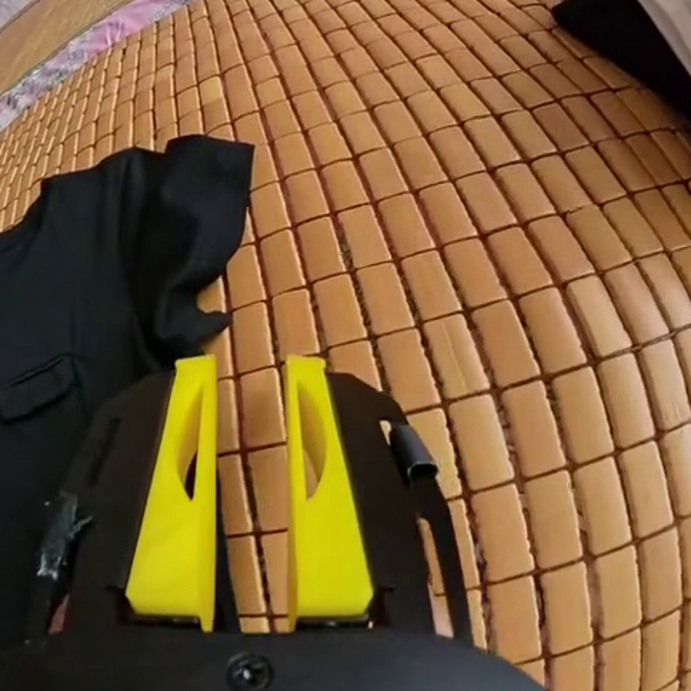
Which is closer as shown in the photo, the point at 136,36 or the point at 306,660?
the point at 306,660

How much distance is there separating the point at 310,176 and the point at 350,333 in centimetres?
14.6

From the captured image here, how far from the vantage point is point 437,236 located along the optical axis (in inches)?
11.09

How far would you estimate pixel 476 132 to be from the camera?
305 millimetres

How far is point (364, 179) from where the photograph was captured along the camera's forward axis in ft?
1.02

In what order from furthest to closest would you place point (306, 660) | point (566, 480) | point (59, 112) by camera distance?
point (59, 112)
point (566, 480)
point (306, 660)

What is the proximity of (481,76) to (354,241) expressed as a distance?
22.0 cm

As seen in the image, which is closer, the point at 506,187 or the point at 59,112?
the point at 506,187

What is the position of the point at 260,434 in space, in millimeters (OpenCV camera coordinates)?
(-54, 58, 253)

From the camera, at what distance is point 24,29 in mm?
866

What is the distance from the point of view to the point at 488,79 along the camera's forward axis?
1.058ft

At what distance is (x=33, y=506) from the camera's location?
0.834 ft

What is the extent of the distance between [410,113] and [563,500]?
1.046 ft

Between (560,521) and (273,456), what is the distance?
0.18m

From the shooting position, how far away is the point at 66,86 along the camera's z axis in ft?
1.71

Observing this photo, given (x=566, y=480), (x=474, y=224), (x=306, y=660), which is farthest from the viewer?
(x=474, y=224)

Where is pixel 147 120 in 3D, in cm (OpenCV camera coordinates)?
(-22.6, -28.0, 40.1)

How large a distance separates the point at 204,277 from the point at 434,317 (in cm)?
17.2

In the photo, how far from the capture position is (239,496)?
9.51 inches

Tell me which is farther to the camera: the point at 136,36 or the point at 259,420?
the point at 136,36

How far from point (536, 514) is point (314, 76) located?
1.395 ft

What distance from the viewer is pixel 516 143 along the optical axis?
295mm

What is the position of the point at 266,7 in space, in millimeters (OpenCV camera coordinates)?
(-81, -476, 441)
